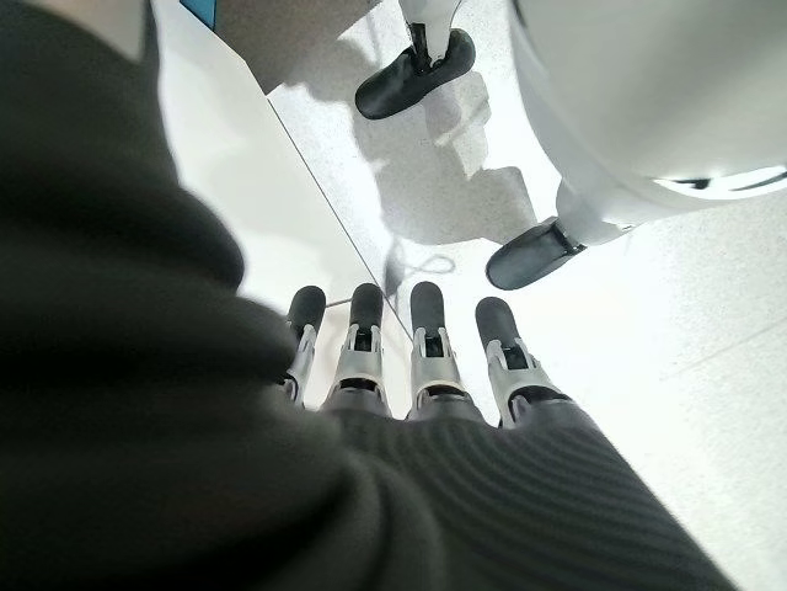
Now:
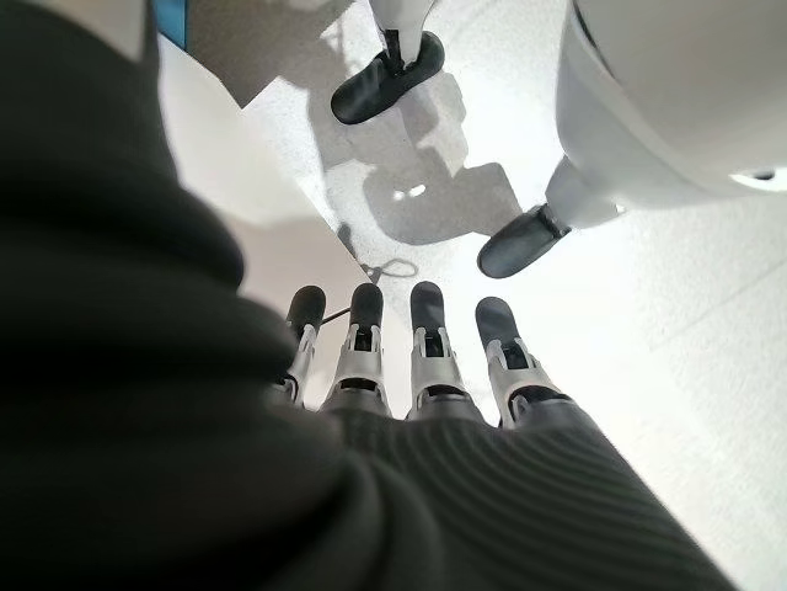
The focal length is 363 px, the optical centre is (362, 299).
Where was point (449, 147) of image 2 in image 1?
[469, 149]
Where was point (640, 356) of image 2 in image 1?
[647, 386]
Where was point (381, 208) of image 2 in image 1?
[394, 206]
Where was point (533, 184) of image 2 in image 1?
[553, 195]
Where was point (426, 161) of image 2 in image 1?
[444, 162]
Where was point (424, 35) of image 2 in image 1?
[454, 32]
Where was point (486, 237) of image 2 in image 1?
[497, 245]
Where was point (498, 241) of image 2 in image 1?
[509, 251]
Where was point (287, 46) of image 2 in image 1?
[317, 34]
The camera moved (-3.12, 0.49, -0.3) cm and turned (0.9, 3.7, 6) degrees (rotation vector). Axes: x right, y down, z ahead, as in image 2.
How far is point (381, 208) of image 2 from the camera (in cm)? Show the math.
In image 1: (394, 206)
Lens distortion: small
Without the rotation = (394, 206) rotated by (-0.9, -3.7, -6) degrees = (361, 211)
Parallax in x = 361 - 381 = -20 px
Pixels from centre = 361 - 362 = -1 px
Depth = (focal length * move right - pixels from centre * move ahead) / parallax = (363 * (-3.12) - (-1) * (-0.3)) / (-20) = (-1132.56 - 0.3) / (-20) = -1132.86 / (-20) = 56.6 cm
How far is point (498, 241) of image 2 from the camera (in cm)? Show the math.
In image 1: (509, 251)
Lens distortion: small
Without the rotation = (509, 251) rotated by (-0.9, -3.7, -6) degrees = (477, 244)
Parallax in x = 477 - 498 = -21 px
Pixels from centre = 477 - 362 = 115 px
Depth = (focal length * move right - pixels from centre * move ahead) / parallax = (363 * (-3.12) - 115 * (-0.3)) / (-21) = (-1132.56 - (-34.5)) / (-21) = -1098.06 / (-21) = 52.3 cm
